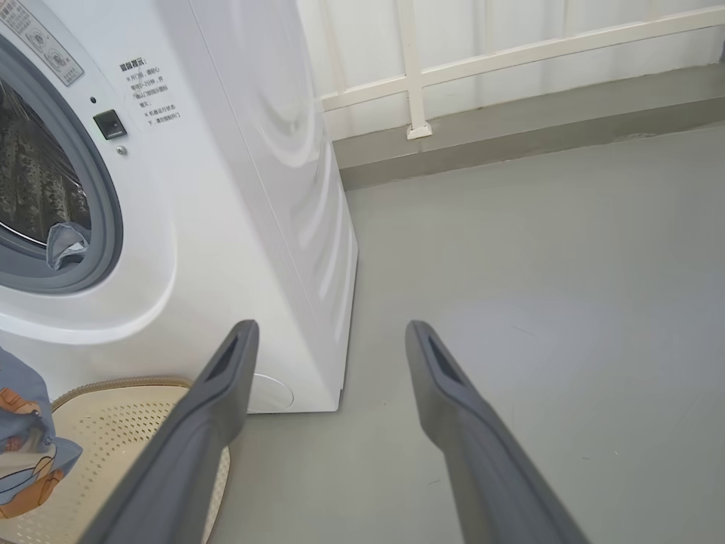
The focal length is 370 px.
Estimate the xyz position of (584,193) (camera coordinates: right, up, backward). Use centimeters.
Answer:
(46.0, 16.4, -82.7)

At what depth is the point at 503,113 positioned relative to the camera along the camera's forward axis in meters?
1.082

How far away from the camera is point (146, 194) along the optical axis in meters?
0.323

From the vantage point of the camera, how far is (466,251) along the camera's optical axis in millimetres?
760

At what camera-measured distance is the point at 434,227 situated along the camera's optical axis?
2.781ft

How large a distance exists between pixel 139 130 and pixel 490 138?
888 millimetres

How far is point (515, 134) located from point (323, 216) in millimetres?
651

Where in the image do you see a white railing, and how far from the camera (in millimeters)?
(516, 53), 963 millimeters

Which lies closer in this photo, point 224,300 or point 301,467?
point 224,300

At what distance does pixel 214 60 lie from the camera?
27.8 cm

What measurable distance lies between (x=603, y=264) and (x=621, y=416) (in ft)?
0.921

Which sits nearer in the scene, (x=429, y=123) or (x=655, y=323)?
(x=655, y=323)

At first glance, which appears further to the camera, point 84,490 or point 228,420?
point 84,490

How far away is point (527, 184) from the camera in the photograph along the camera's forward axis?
0.904 metres

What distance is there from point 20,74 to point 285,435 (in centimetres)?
50.1

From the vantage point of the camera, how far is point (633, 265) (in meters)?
0.641

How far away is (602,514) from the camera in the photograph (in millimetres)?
391

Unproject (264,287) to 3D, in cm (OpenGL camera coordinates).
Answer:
(-9.7, -1.6, -36.6)
